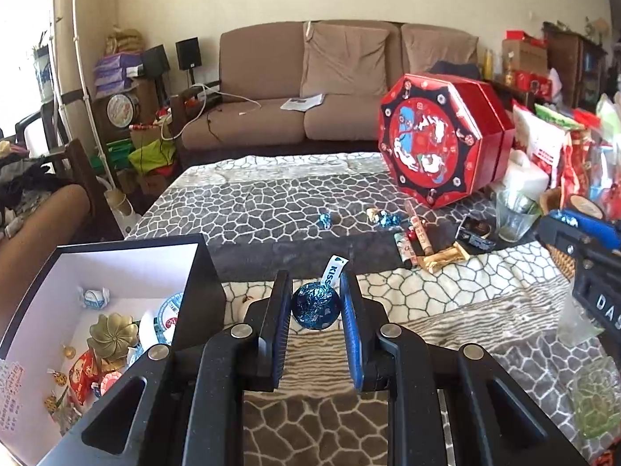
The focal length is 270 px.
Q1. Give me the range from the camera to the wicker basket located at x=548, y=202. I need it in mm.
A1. 396 mm

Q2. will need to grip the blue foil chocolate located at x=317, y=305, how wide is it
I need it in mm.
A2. 20 mm

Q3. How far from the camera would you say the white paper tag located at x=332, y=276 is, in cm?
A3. 11.1 cm

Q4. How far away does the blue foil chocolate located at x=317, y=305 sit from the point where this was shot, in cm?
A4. 10.2 cm

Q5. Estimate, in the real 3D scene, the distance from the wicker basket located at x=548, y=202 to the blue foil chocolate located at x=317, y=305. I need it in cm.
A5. 55.4 cm

